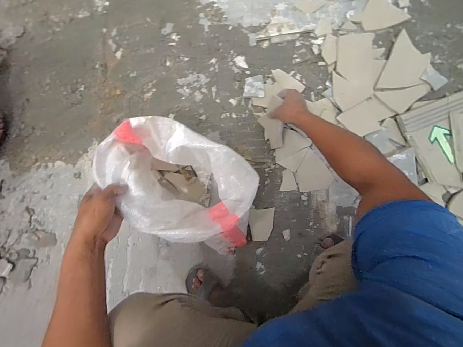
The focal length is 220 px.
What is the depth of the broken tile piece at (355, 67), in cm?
67.4
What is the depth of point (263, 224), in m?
0.71
